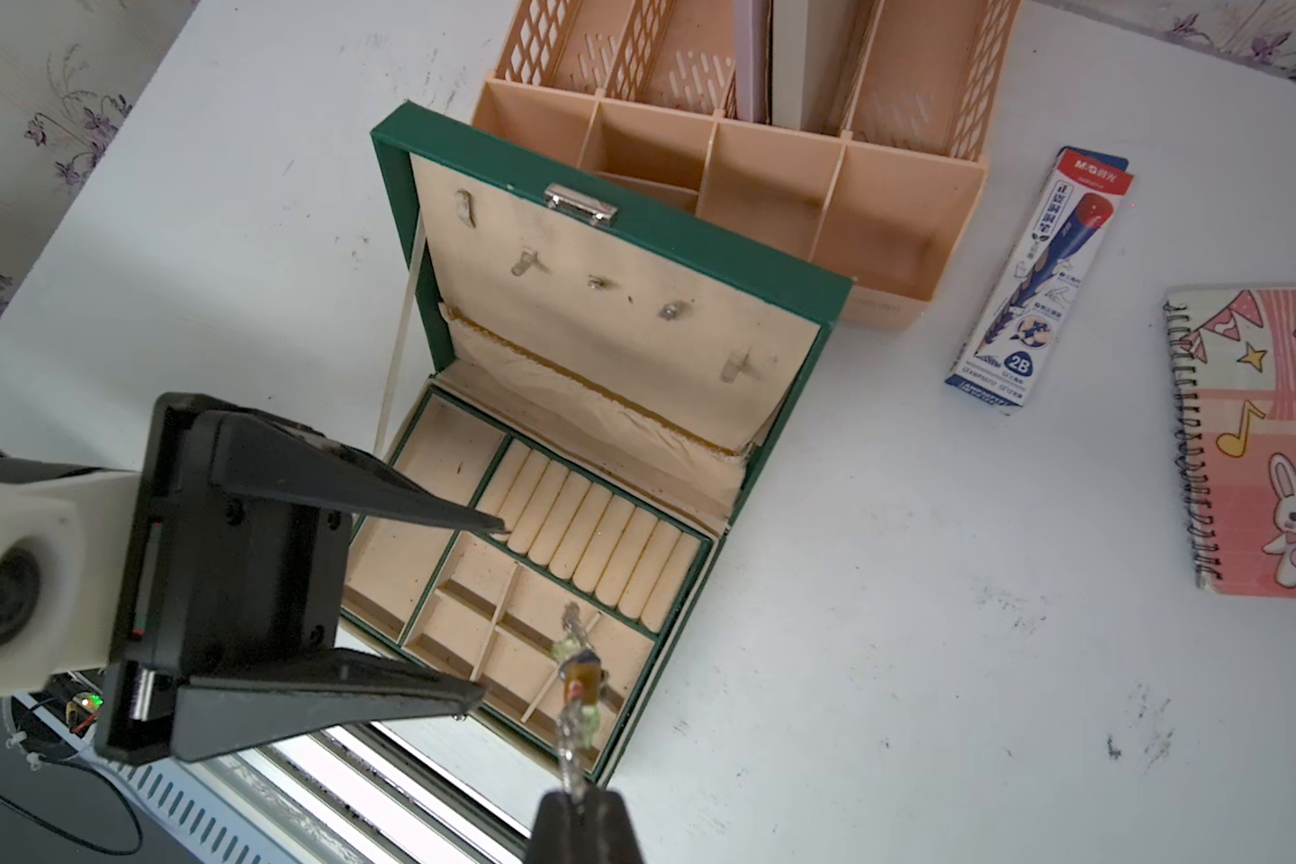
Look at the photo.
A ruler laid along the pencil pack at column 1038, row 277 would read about 19.3 centimetres.
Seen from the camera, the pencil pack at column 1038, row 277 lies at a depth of 41.9 centimetres.
